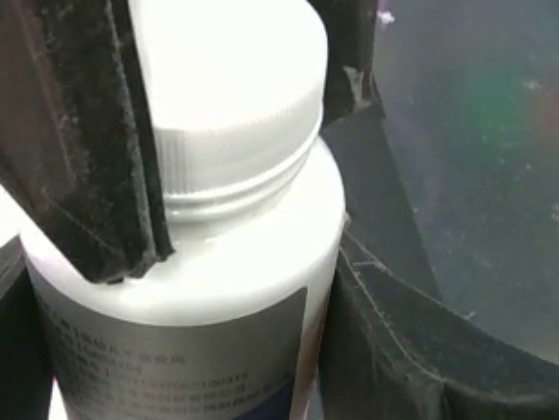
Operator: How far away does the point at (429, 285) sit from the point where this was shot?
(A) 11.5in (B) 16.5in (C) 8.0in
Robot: (B) 16.5in
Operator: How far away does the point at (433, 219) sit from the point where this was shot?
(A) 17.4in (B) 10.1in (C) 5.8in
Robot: (A) 17.4in
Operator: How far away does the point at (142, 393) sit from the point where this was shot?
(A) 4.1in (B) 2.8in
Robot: (A) 4.1in
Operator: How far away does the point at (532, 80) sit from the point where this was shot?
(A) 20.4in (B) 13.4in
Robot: (A) 20.4in
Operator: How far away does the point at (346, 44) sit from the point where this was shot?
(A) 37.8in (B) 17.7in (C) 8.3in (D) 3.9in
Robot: (D) 3.9in
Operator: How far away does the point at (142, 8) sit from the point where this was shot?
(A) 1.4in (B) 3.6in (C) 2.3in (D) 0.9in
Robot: (B) 3.6in
